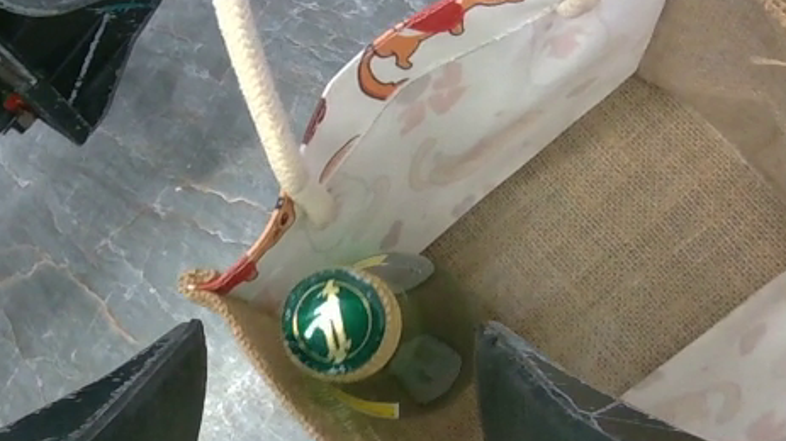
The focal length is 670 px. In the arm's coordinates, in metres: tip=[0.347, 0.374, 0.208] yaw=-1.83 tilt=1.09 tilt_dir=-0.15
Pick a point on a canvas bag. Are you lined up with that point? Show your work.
Canvas bag: at (635, 194)
Where the gripper would land, going straight down: (338, 343)
Error right in the image ≈ 0.108 m
Error up in the image ≈ 0.084 m
Image right, in the arm's axes = (cos(yaw), sin(yaw)) = (cos(-1.83), sin(-1.83)) = (-0.256, -0.967)
Image up, in the arm's axes = (-sin(yaw), cos(yaw)) = (0.967, -0.256)
Move = error right × image right + error up × image up = 0.108 × (-0.256, -0.967) + 0.084 × (0.967, -0.256) = (0.054, -0.126) m
New position = tip + move = (0.347, 0.374) + (0.054, -0.126) = (0.401, 0.248) m
Length of the move = √(0.054² + (-0.126)²) = 0.137 m
Lined up (within 0.02 m)? 0.137 ≥ 0.02, so no
